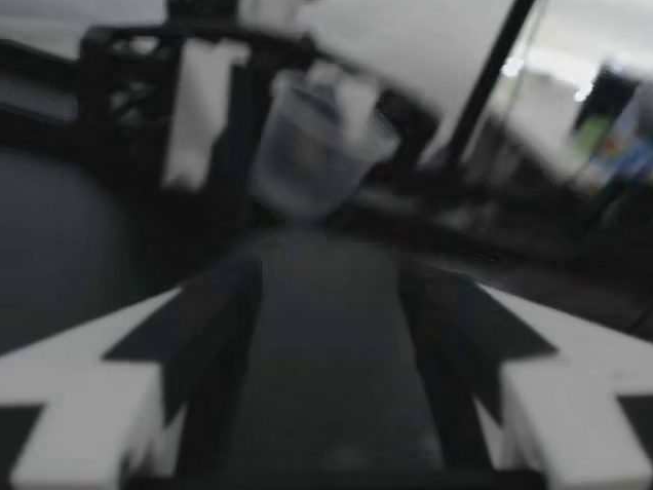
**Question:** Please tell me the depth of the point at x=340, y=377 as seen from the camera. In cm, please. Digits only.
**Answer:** 43

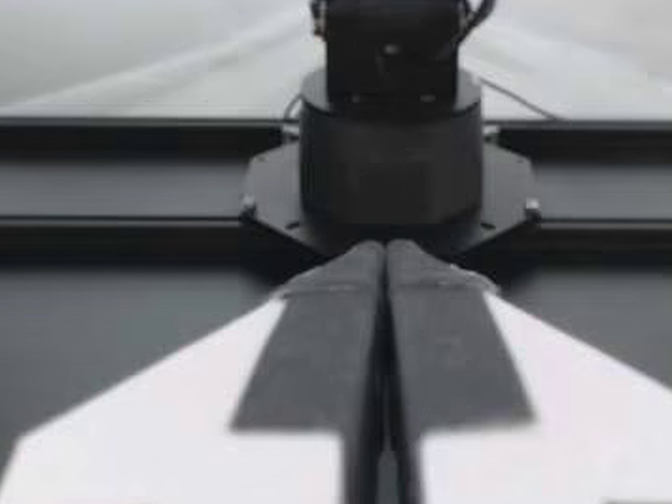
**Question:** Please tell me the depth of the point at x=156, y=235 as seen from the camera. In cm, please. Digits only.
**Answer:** 78

